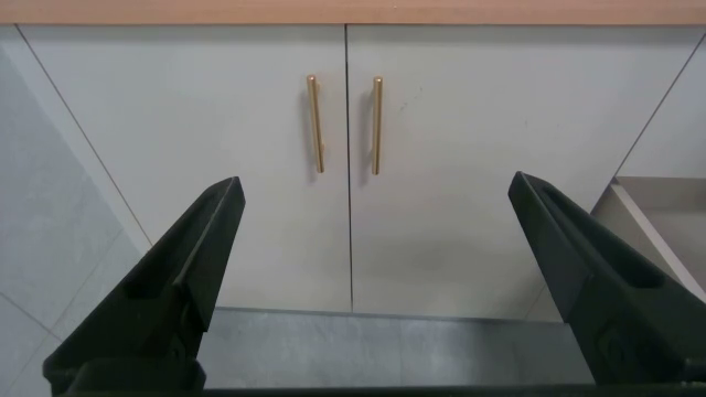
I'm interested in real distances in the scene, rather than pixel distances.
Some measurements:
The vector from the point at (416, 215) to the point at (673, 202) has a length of 401 millimeters.
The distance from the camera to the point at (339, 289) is 723 millimeters.
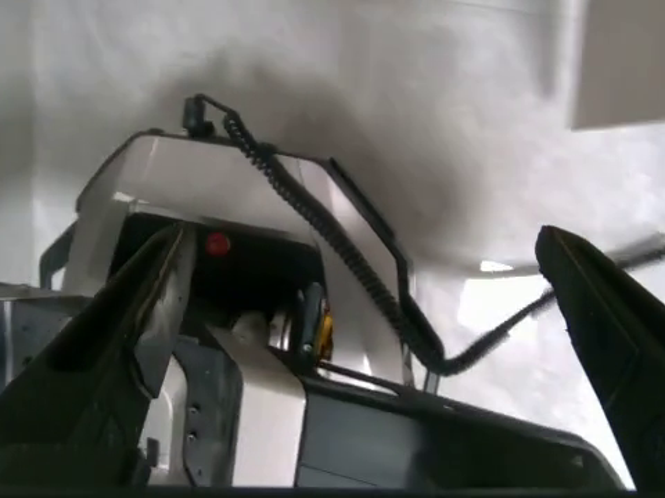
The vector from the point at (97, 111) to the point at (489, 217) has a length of 710 millimeters.
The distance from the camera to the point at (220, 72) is 732 millimeters.
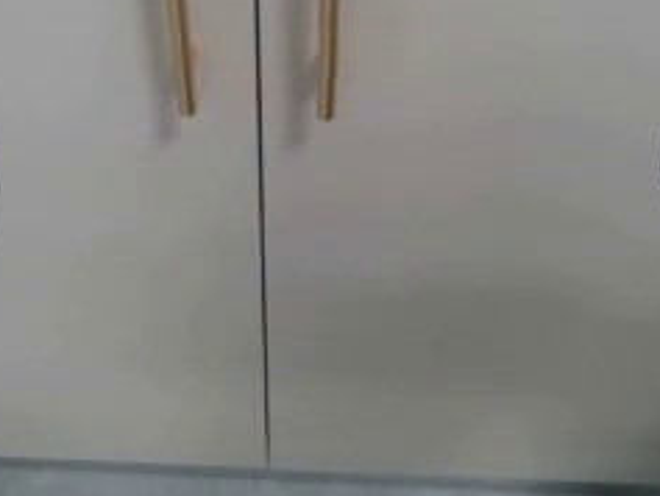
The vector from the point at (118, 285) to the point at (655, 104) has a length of 356 millimeters.
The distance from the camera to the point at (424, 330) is 665 millimeters.
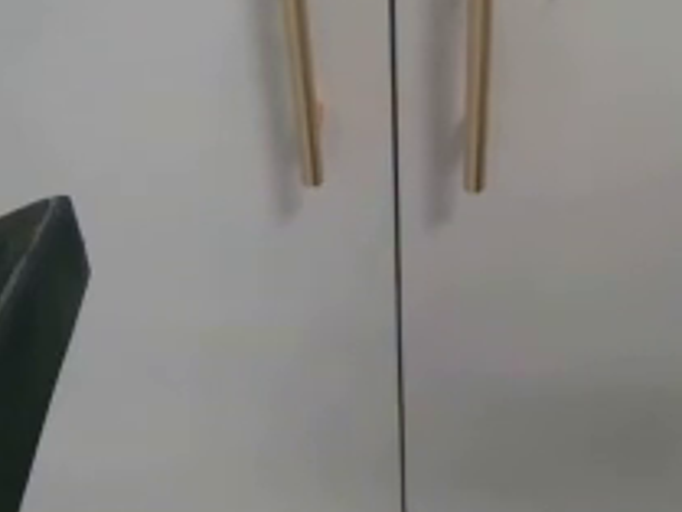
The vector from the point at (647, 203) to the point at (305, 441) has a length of 262 millimeters.
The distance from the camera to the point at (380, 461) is 666 millimeters.
